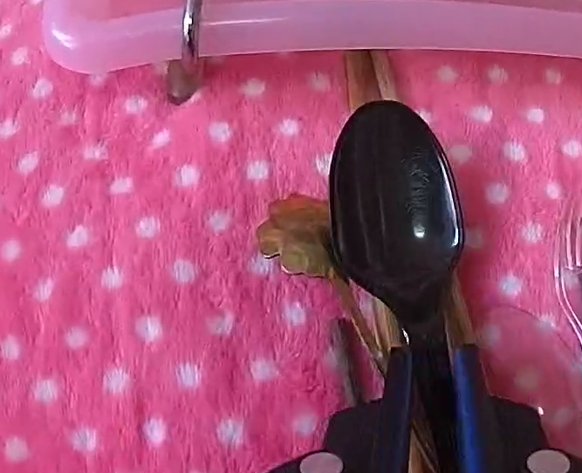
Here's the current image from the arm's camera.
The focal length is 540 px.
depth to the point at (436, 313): 13.0cm
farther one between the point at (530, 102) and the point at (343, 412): The point at (530, 102)
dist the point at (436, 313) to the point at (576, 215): 6.1cm
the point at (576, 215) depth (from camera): 14.9cm
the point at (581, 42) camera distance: 13.5cm
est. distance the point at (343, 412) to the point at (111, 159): 10.2cm
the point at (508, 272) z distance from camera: 14.4cm
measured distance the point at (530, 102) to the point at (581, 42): 3.1cm
